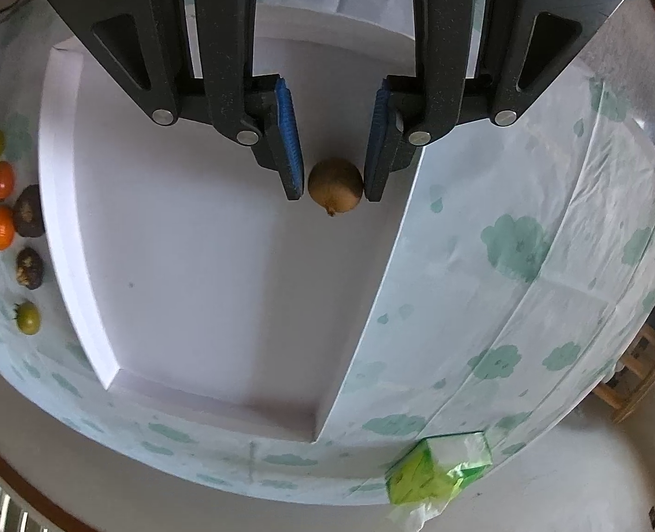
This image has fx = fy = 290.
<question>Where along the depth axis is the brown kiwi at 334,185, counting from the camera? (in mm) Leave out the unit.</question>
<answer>109</answer>
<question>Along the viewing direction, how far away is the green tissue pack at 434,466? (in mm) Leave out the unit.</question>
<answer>247</answer>
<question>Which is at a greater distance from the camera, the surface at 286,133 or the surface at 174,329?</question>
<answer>surface at 174,329</answer>
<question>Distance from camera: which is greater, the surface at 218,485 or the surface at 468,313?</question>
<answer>surface at 218,485</answer>
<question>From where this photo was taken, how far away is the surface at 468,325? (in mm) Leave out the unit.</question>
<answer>192</answer>
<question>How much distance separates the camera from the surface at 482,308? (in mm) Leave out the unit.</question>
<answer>185</answer>
